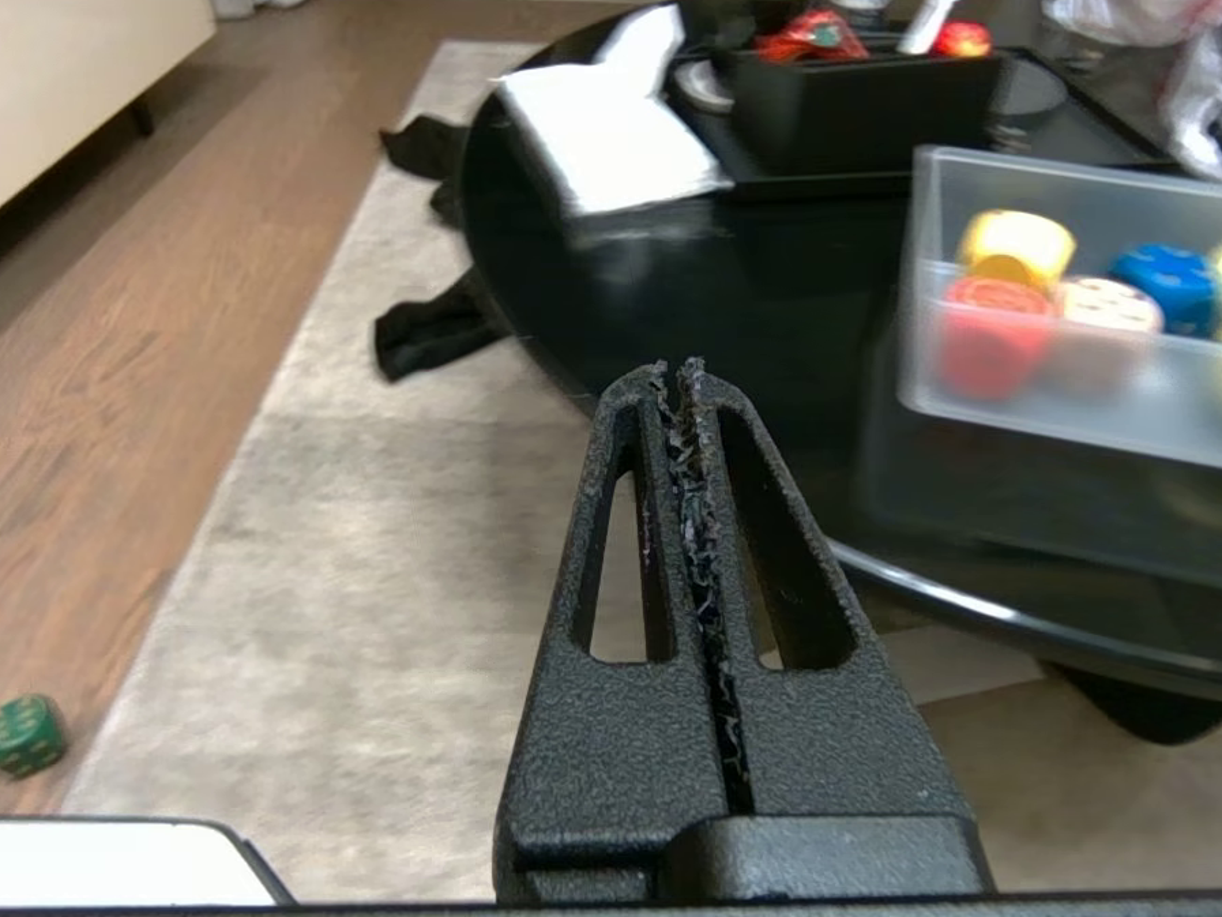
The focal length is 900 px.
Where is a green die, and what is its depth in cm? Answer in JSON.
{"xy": [25, 733], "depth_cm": 73.5}
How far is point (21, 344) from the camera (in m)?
1.191
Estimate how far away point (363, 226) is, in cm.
141.1
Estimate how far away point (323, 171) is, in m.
1.553
